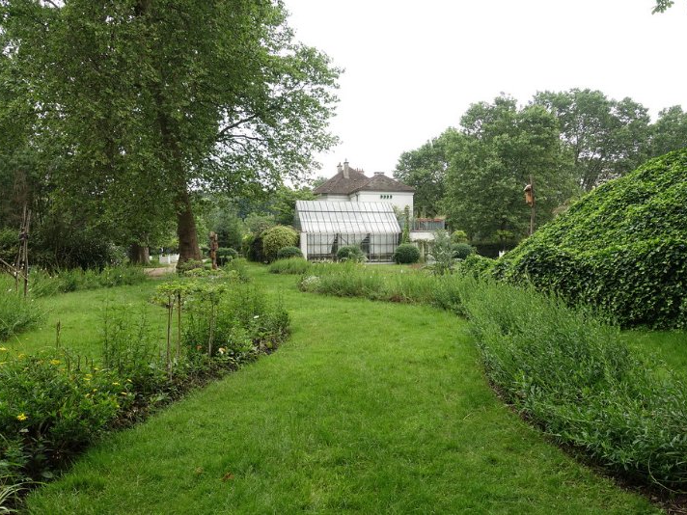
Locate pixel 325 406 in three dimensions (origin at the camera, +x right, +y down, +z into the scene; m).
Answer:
(-0.17, 1.44, 3.99)

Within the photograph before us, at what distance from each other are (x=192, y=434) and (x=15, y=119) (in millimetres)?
13561

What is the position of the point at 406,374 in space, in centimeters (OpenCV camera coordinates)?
(76, 140, 488)

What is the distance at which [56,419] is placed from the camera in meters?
2.96

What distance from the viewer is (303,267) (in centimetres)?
1658

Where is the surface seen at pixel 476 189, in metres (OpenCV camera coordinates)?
(9.24, -4.72, 28.28)

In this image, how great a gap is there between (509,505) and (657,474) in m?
0.98

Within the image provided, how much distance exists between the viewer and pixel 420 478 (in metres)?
2.82

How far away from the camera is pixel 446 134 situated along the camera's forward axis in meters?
33.7

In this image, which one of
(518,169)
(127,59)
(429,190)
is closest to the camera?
(127,59)

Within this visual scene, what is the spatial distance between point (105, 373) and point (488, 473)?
10.5 ft

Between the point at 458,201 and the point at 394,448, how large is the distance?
28.4m

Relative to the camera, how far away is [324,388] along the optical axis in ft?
14.6

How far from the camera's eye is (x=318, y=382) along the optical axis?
4634 millimetres

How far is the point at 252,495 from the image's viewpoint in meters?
2.65

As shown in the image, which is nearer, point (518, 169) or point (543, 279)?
point (543, 279)

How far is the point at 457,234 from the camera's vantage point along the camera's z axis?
91.2ft

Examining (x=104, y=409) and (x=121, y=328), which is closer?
(x=104, y=409)

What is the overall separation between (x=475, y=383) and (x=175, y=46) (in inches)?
489

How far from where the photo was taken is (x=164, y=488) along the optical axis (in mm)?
2763

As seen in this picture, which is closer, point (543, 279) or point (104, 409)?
point (104, 409)

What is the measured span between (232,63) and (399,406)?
1250cm

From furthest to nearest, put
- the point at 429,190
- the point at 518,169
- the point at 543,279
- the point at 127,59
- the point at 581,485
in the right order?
1. the point at 429,190
2. the point at 518,169
3. the point at 127,59
4. the point at 543,279
5. the point at 581,485
